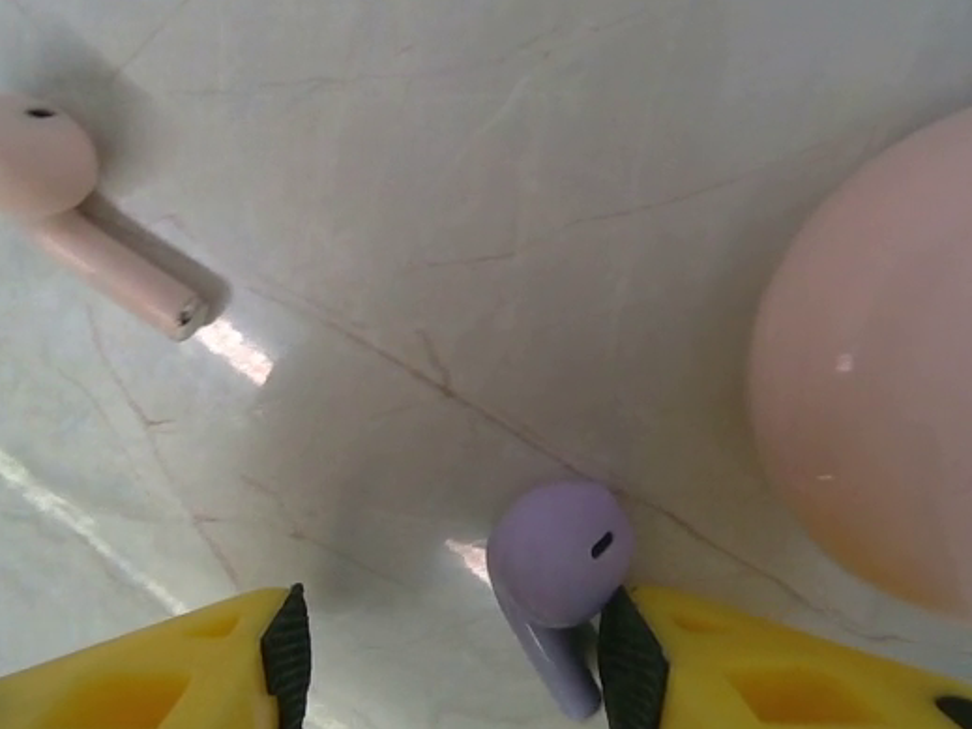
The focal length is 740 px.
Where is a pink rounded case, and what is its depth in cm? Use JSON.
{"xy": [927, 366], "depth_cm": 5.8}
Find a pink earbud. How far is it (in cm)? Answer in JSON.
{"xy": [19, 169], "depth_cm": 7.1}
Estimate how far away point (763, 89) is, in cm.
7.1
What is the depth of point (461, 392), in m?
0.086
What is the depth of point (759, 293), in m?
0.077
